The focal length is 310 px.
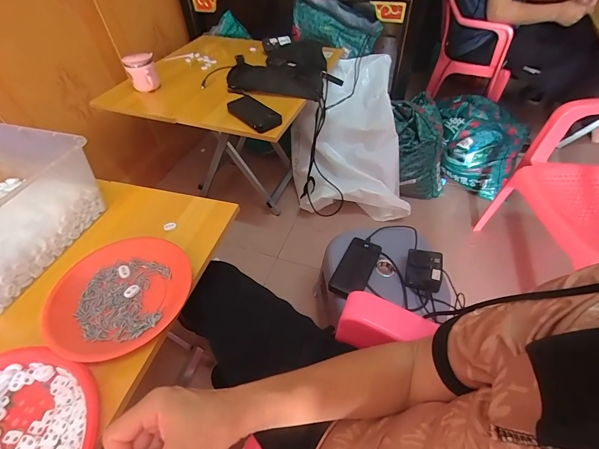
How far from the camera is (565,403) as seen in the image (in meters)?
0.315

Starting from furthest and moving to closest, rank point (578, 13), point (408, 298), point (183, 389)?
point (578, 13) → point (408, 298) → point (183, 389)

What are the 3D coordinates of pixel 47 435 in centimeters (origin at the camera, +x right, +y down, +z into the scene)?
(-27.9, 23.4, 34.0)

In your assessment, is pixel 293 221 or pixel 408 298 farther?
pixel 293 221

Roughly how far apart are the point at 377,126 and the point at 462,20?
0.521m

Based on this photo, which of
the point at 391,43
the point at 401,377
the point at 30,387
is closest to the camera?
the point at 401,377

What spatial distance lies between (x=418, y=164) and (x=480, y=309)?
88.1 cm

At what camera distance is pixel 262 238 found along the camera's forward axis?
1.144 metres

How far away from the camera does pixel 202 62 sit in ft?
3.343

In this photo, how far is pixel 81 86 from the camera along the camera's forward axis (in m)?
0.920

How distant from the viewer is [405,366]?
1.132 ft

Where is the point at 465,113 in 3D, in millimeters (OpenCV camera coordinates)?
(587, -394, 1085)

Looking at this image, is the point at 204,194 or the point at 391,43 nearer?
the point at 204,194

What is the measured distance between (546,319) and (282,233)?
3.193 ft

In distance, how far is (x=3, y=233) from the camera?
19.76 inches

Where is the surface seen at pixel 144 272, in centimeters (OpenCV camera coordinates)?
(-24.6, 7.6, 48.9)

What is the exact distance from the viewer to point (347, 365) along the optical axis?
0.339 meters

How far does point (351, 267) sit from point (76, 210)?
1.771ft

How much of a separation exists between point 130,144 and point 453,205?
1270mm

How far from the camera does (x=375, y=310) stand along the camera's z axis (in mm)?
436

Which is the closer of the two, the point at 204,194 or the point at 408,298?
the point at 408,298

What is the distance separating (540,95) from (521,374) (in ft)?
5.457

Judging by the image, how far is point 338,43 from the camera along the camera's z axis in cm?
105.8
